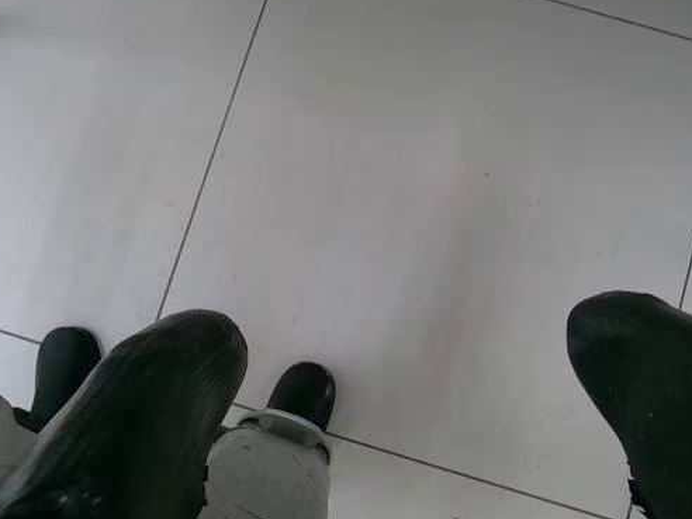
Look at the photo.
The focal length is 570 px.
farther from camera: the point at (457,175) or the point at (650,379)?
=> the point at (457,175)
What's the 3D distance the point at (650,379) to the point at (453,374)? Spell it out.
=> fifty-seven centimetres
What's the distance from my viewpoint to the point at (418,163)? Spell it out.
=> sixty-six centimetres
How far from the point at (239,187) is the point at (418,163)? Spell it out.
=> twenty-one centimetres
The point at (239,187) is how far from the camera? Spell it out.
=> sixty-seven centimetres
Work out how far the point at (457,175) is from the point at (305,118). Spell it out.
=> nineteen centimetres
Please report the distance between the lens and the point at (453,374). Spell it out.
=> sixty-three centimetres
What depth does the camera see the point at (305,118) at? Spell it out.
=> sixty-seven centimetres
